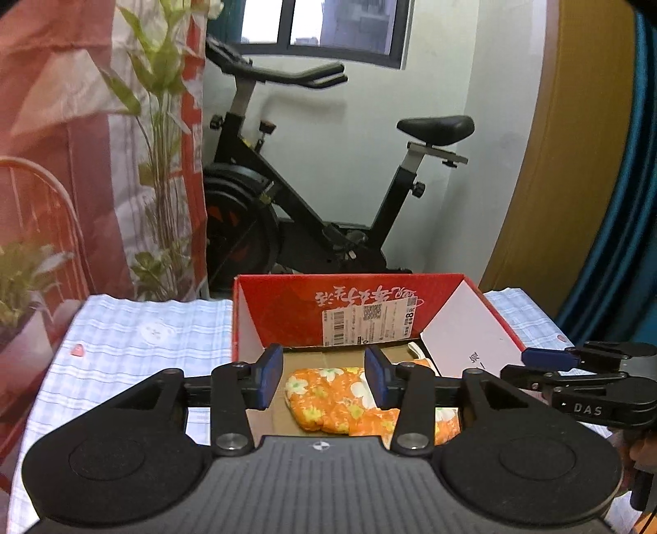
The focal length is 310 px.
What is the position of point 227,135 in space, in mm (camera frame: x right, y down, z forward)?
(-316, -472, 897)

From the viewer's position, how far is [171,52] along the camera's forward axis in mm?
511

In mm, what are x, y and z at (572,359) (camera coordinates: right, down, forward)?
(236, 76, 213)

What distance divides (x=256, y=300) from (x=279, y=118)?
102.2 cm

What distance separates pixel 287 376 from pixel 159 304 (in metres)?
0.27

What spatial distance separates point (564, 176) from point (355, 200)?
861mm

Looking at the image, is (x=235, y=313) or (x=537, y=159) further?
(x=537, y=159)

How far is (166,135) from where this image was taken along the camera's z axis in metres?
0.62

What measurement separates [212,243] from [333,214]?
53.0cm

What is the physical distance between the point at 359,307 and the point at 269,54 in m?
1.25

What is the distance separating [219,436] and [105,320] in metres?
0.48

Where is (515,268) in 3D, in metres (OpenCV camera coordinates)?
(0.518, -0.028, 0.714)

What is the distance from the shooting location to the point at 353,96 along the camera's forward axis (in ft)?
3.45

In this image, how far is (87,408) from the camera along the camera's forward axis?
0.28 meters

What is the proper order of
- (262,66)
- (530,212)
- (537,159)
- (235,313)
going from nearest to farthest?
(235,313) → (537,159) → (530,212) → (262,66)

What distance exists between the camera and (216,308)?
18.98 inches

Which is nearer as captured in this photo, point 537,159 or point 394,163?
point 537,159

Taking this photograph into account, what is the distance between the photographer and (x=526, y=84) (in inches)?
22.74

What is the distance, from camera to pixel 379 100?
1052 mm

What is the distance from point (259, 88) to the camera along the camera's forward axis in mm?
1055

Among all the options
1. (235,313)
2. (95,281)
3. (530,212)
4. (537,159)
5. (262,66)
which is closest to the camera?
(235,313)

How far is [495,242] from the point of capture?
2.603 feet

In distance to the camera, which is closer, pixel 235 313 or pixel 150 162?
pixel 235 313
